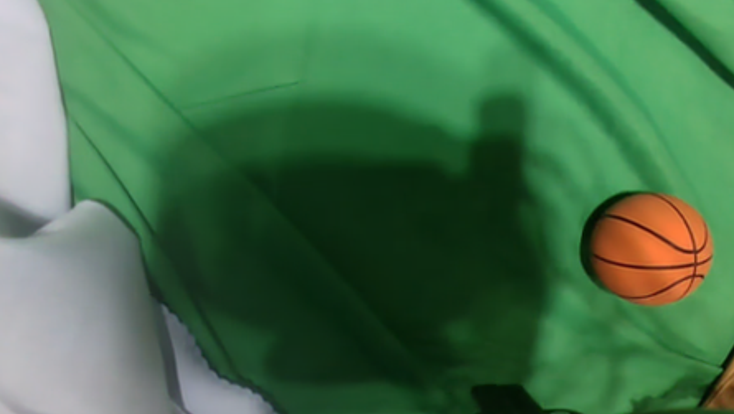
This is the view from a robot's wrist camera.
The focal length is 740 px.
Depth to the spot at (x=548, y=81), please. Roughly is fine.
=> 0.40 metres.
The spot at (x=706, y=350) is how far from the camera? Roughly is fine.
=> 0.45 metres.
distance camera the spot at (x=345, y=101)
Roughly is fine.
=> 0.39 metres.
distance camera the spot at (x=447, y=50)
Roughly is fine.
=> 0.39 metres.
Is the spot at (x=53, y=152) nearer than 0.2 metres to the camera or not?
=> No.
